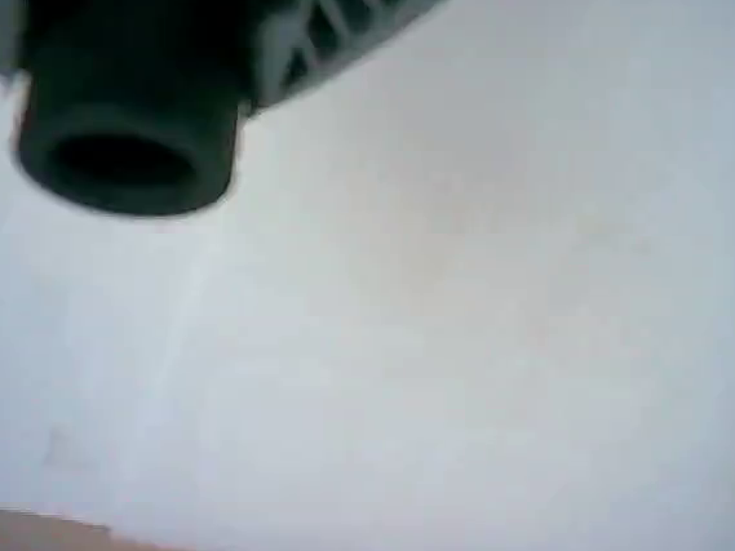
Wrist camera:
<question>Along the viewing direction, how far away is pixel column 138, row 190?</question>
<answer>94 millimetres, roughly.</answer>
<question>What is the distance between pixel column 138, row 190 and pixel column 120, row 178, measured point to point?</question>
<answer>Around 3 millimetres.</answer>
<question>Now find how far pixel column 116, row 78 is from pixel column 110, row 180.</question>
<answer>Just about 23 millimetres.</answer>
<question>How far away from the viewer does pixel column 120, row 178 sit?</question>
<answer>Maybe 92 millimetres.</answer>
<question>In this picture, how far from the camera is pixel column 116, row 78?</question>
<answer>Somewhere near 73 millimetres.</answer>
